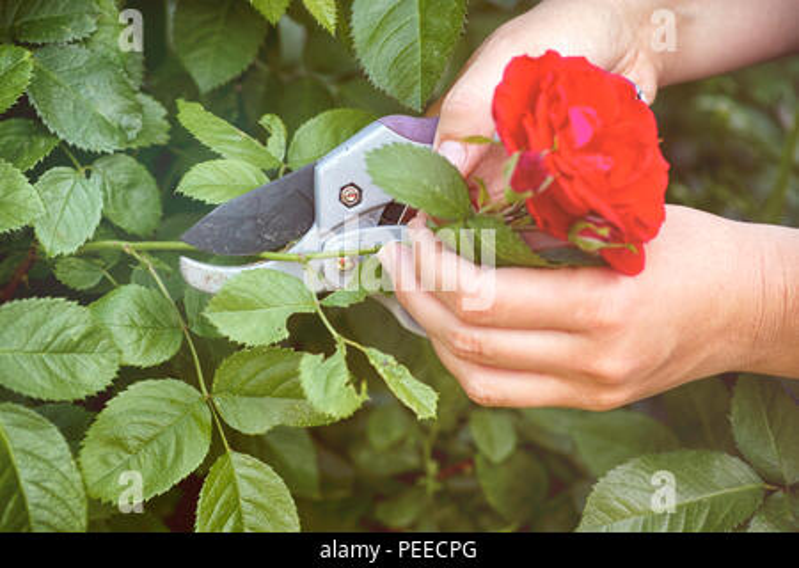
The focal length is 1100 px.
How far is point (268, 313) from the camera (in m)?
0.402
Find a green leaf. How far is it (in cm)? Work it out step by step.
Position in the image: (693, 494)
Endpoints: (586, 504), (762, 485)
Span in pixels = √((762 − 586)² + (504 − 485)²) = 177 px
Actual span ≈ 7.5 cm
Depth = focal length × actual span / span in pixels = 1100 × 7.5 / 177 = 46.6 cm
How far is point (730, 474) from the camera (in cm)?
47.4
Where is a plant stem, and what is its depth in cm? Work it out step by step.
Position in the image: (192, 249)
Endpoints: (86, 245), (373, 252)
Span in pixels = √((373 − 86)² + (252 − 245)²) = 287 px
Actual span ≈ 11.4 cm
Depth = focal length × actual span / span in pixels = 1100 × 11.4 / 287 = 43.7 cm
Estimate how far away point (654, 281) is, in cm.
40.5
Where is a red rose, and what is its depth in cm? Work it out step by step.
Position in the image: (583, 155)
Endpoints: (528, 57), (643, 265)
Span in pixels = √((643 − 528)² + (265 − 57)²) = 238 px
Actual span ≈ 7.7 cm
Depth = focal length × actual span / span in pixels = 1100 × 7.7 / 238 = 35.6 cm
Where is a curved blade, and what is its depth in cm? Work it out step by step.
Position in the image: (260, 217)
Endpoints: (192, 245), (313, 194)
Span in pixels = √((313 − 192)² + (245 − 194)²) = 131 px
Actual span ≈ 5.2 cm
Depth = focal length × actual span / span in pixels = 1100 × 5.2 / 131 = 43.7 cm
